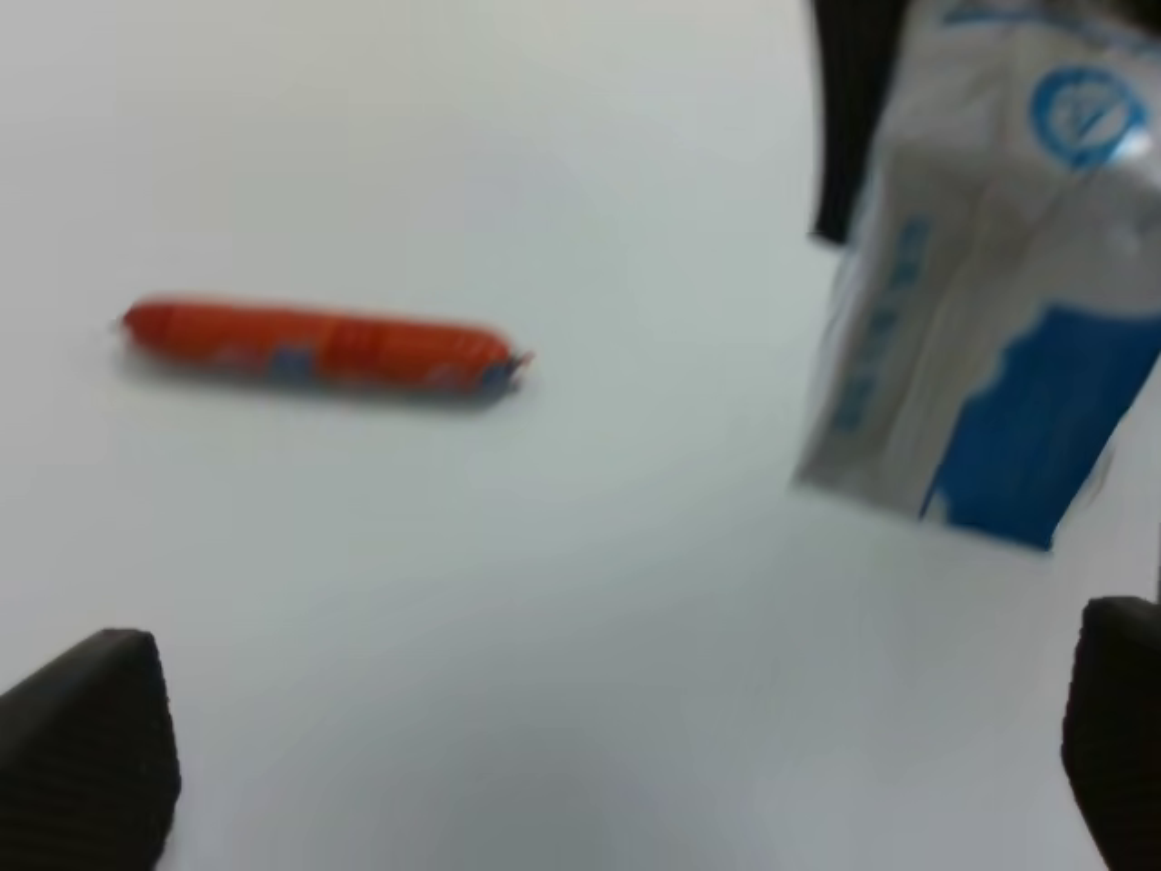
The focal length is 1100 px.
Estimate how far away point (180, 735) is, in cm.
42.1
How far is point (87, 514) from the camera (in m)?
0.459
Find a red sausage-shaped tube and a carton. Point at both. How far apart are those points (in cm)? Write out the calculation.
Red sausage-shaped tube: at (318, 351), depth ≈ 44.2 cm
Carton: at (989, 327), depth ≈ 15.4 cm
Gap in the image plane ≈ 16.4 cm
Depth gap = 44.2 − 15.4 = 28.8 cm
Straight-line distance = √(gap in the image plane² + depth gap²) = √(16.4² + 28.8²) = 33.1 cm
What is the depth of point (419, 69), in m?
0.529
